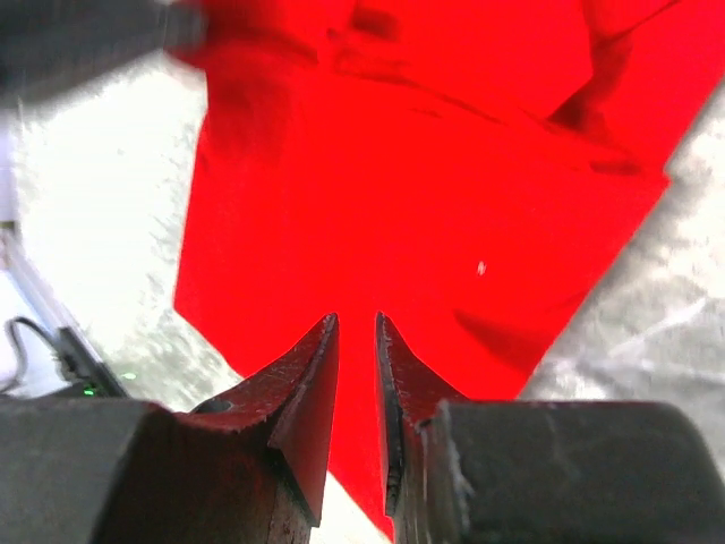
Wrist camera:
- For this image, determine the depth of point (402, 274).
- 0.194 meters.
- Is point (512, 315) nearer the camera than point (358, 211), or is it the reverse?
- Point (512, 315).
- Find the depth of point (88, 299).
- 0.448 meters.
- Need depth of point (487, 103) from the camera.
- 0.147 meters.
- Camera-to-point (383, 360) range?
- 0.102 meters.
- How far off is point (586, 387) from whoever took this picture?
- 0.159 meters.
